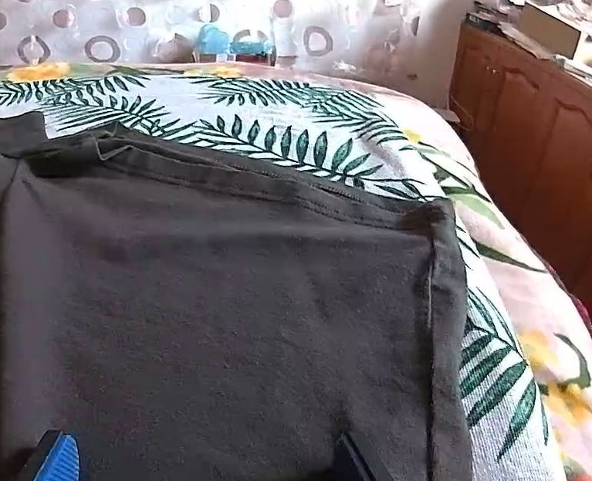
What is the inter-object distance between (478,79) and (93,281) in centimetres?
203.0

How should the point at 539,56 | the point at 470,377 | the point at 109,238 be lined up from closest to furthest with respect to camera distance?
the point at 470,377 → the point at 109,238 → the point at 539,56

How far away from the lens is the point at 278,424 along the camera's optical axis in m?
0.125

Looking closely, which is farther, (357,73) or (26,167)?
(357,73)

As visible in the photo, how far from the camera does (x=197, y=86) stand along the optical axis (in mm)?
375

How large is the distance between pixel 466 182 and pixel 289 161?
2.520 feet

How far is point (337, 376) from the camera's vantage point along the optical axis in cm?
14.2

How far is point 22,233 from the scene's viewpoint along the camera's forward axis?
166 mm

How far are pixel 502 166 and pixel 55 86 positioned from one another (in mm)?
1664

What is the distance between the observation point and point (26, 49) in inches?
73.16

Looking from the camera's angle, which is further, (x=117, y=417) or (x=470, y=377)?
(x=470, y=377)

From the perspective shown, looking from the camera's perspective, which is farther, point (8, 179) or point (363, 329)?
point (8, 179)

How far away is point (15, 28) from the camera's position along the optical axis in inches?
70.54

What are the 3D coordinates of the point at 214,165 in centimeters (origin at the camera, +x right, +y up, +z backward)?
(-3.9, 3.8, -23.8)

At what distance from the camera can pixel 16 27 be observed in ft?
5.882

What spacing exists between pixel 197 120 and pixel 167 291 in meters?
0.179

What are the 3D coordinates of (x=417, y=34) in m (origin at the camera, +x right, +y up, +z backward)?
(0.562, 0.921, -1.987)

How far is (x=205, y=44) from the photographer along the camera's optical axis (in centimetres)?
190.1

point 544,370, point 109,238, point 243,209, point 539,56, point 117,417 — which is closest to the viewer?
point 117,417

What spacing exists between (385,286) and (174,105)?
0.223 meters

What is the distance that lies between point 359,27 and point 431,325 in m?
2.044

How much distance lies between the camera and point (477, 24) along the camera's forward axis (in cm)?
187.9

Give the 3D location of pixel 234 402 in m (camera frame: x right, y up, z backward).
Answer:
(-0.017, -0.045, -0.129)
